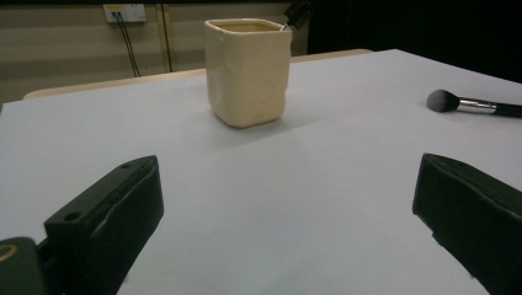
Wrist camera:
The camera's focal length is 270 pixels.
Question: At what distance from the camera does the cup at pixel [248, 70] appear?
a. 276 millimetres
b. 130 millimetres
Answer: a. 276 millimetres

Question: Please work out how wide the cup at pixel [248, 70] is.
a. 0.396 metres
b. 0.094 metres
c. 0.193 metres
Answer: b. 0.094 metres

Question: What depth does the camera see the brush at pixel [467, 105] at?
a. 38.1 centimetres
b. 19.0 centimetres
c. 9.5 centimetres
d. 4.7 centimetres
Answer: a. 38.1 centimetres

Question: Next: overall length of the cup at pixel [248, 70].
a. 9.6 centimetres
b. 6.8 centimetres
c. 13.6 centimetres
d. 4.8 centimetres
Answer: c. 13.6 centimetres

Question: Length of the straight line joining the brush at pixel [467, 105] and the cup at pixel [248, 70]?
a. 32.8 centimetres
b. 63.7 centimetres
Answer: a. 32.8 centimetres

